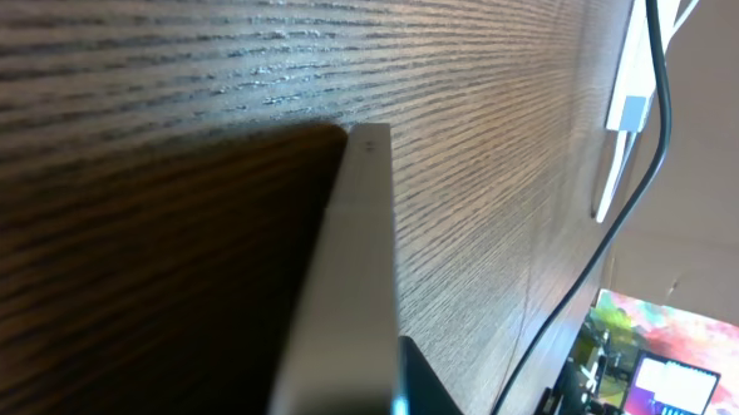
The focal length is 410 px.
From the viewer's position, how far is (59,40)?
45mm

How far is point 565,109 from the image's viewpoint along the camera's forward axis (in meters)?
0.22

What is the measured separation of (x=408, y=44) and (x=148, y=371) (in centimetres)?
8.3

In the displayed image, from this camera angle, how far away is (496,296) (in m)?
0.20

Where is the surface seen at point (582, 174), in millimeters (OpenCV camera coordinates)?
(164, -25, 311)

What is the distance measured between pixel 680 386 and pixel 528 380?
7.155ft

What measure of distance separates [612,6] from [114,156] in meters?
0.29

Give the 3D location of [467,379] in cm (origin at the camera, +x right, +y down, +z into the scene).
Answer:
(1.7, 3.0, 7.1)

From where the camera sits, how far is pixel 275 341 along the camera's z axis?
80 millimetres

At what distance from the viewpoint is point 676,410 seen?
6.321 feet

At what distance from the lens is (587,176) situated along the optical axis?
12.87 inches

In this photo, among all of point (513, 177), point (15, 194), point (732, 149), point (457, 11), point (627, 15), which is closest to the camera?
point (15, 194)

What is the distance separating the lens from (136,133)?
5.3 centimetres

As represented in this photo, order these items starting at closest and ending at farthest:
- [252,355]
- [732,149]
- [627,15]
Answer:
[252,355] < [627,15] < [732,149]

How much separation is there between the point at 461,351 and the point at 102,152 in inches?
6.35

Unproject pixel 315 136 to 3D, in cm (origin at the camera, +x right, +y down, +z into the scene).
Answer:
(-1.0, -1.3, 7.6)

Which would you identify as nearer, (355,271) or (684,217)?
(355,271)

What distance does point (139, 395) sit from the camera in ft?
0.20

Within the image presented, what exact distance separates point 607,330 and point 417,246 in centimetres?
238.2

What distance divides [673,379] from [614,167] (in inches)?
84.85

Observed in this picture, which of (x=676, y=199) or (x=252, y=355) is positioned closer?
(x=252, y=355)

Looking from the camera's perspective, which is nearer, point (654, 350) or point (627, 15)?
point (627, 15)

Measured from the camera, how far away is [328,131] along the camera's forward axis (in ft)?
0.26
